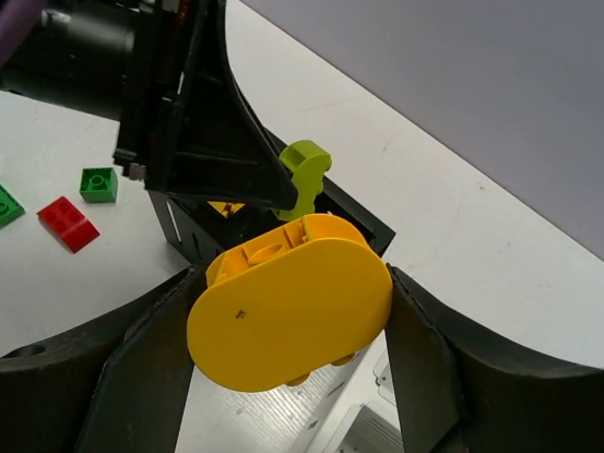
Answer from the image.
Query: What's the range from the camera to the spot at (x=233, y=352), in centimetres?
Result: 12.7 cm
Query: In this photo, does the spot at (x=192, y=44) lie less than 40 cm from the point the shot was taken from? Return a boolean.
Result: true
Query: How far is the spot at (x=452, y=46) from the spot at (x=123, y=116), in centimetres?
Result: 40.6 cm
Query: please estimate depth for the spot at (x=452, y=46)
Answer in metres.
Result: 0.478 m
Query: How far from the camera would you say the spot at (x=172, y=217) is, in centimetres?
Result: 38.1 cm
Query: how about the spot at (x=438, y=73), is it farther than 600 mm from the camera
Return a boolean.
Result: false
